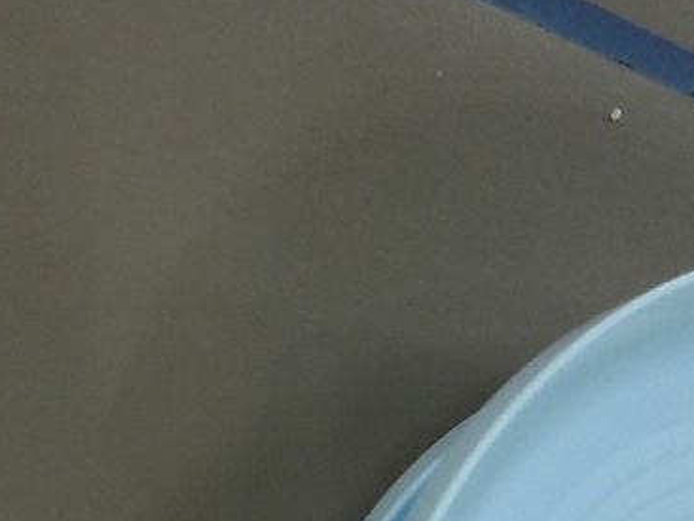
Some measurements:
Distance of the surface at (256,374) relative to the surface at (211,489)? I need it in mm. Roughly is fine. Return JSON.
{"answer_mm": 26}
How far from the camera would you say the surface at (103,114) is? I need it in mm. Roughly is fine. Return JSON.
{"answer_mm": 173}
Compute the depth of the surface at (266,415) in camera coordinates. I need it in mm. Roughly is fine. Return JSON.
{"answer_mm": 189}
For this image, determine the depth of the surface at (211,489). I need it in mm. Roughly is fine. Return JSON.
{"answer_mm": 185}
